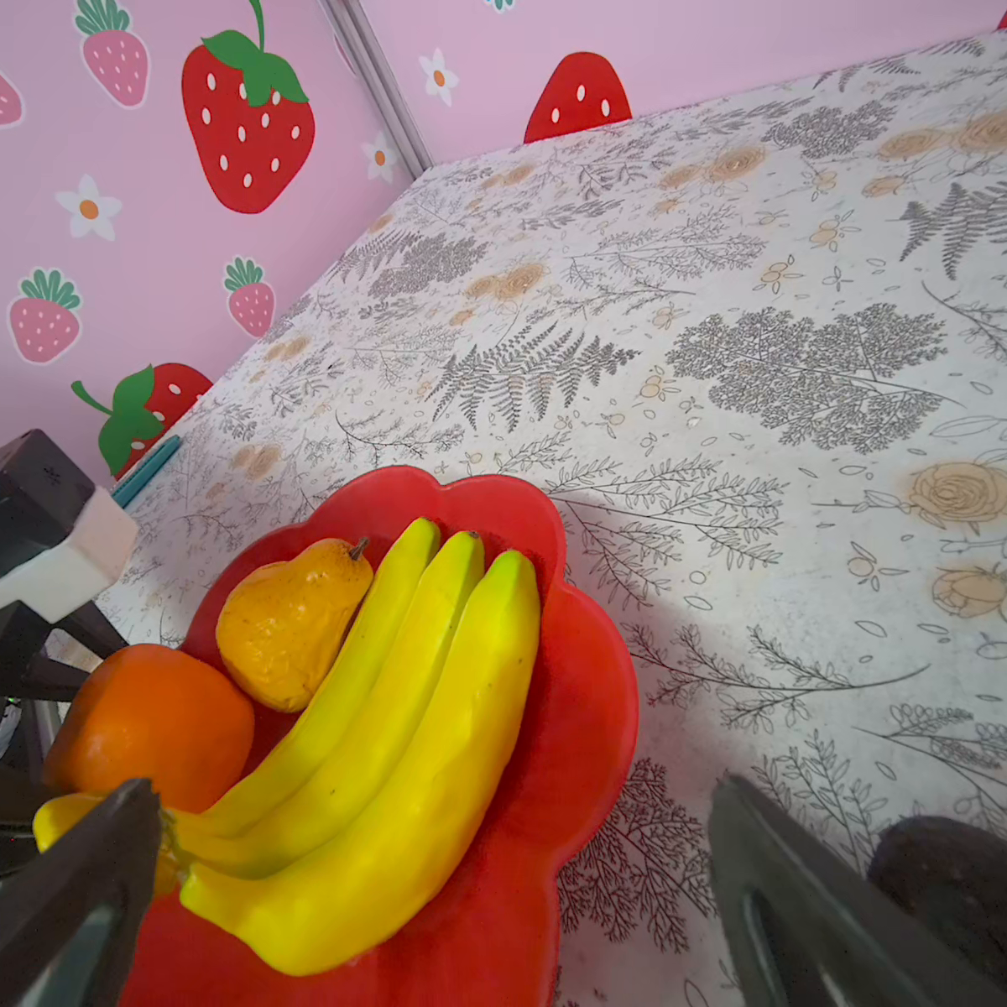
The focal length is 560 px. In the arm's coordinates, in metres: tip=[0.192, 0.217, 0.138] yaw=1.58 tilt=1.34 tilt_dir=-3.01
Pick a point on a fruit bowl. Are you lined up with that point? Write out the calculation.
Fruit bowl: pixel (589, 697)
Spot straight below the gripper: (632, 976)
Offset right in the image ≈ 0.013 m (measured parallel to the ground, though from here the point appears left of the landing spot)
Offset up in the image ≈ 0.061 m
Image right, in the arm's axes = (cos(yaw), sin(yaw)) = (cos(1.58), sin(1.58)) = (-0.009, 1.000)
Image up, in the arm's axes = (-sin(yaw), cos(yaw)) = (-1.000, -0.009)
Move = offset right × image right + offset up × image up = 0.013 × (-0.009, 1.000) + 0.061 × (-1.000, -0.009) = (-0.061, 0.012) m
Goal = tip + move = (0.192, 0.217) + (-0.061, 0.012) = (0.131, 0.229) m
Length of the move = √((-0.061)² + 0.012²) = 0.062 m
Lined up (within 0.02 m)? 0.062 ≥ 0.02, so no
